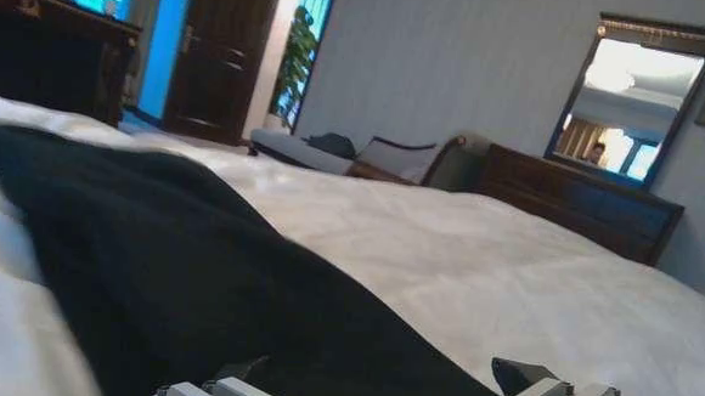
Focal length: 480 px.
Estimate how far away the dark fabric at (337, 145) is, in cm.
423.7
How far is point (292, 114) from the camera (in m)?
5.387
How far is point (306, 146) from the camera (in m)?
3.780
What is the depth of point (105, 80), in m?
2.898
